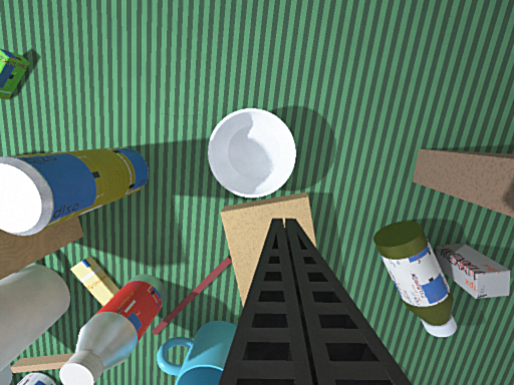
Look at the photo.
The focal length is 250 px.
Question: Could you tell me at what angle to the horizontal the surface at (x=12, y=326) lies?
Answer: about 89 degrees

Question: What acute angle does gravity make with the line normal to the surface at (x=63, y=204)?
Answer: about 90 degrees

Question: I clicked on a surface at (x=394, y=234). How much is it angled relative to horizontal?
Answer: about 90 degrees

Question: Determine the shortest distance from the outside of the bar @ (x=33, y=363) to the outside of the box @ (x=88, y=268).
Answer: about 9.8cm

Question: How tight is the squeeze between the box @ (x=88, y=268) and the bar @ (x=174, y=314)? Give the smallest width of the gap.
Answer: about 5.0cm

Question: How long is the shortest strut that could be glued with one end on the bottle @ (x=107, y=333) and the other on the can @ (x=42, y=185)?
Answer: about 10.6cm

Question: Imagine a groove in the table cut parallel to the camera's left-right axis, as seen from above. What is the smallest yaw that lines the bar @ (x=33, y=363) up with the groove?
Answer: about 11 degrees

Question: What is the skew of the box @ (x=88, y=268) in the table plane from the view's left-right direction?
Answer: about 55 degrees

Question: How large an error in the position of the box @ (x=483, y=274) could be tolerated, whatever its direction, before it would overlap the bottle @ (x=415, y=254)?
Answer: about 0.6cm

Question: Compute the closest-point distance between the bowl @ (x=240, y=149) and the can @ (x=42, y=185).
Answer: about 7.9cm

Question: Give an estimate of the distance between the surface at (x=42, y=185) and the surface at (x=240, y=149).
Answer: about 16.6cm

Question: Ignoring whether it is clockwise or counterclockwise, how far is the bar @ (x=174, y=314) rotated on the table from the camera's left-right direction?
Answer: about 47 degrees

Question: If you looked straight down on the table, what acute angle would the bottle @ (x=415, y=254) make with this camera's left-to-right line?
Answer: about 61 degrees

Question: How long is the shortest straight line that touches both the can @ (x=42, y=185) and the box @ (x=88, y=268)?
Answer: about 10.0cm

